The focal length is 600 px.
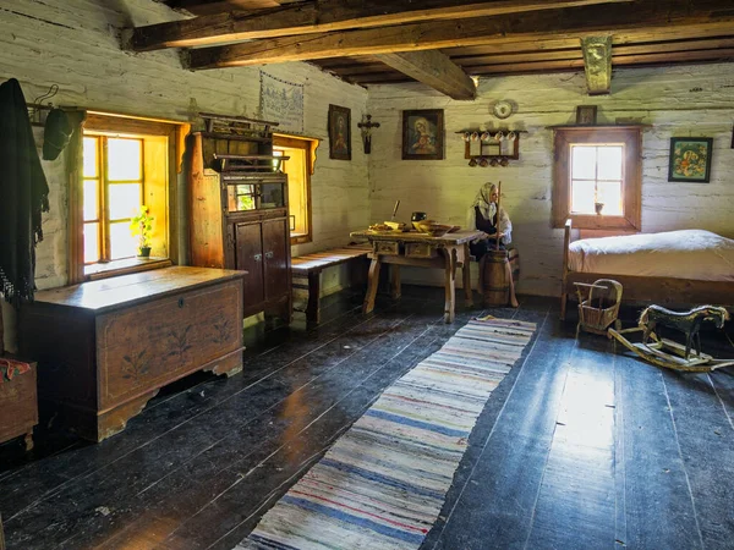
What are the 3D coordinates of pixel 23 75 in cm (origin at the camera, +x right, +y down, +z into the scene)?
(-217, -127, 382)

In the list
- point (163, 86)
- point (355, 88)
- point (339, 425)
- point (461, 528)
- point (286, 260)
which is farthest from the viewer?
point (355, 88)

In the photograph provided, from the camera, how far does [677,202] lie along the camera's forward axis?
733 centimetres

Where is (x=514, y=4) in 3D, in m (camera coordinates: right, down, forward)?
(0.85, -1.56, 3.48)

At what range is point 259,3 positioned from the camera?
4691mm

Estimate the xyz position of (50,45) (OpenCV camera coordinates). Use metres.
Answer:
(-2.09, -1.51, 3.98)

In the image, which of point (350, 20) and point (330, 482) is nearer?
point (330, 482)

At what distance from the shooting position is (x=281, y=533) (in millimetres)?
2588

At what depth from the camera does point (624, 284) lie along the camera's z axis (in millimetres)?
6066

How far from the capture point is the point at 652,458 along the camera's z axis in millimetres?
3330

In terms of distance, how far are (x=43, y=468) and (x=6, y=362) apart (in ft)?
2.08

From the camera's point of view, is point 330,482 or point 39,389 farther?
point 39,389

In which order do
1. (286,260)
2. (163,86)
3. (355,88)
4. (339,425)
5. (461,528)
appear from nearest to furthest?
(461,528), (339,425), (163,86), (286,260), (355,88)

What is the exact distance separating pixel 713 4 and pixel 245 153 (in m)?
4.01

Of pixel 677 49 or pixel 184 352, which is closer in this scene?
pixel 184 352

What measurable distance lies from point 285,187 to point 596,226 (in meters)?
4.05

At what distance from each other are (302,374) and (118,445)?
1.54 metres

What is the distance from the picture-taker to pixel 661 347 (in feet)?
17.4

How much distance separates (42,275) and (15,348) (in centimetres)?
50

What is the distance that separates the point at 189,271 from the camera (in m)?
4.75

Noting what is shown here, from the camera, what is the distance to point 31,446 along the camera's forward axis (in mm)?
3400

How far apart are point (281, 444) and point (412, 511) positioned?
999 mm

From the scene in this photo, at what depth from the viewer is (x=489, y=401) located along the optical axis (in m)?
4.16
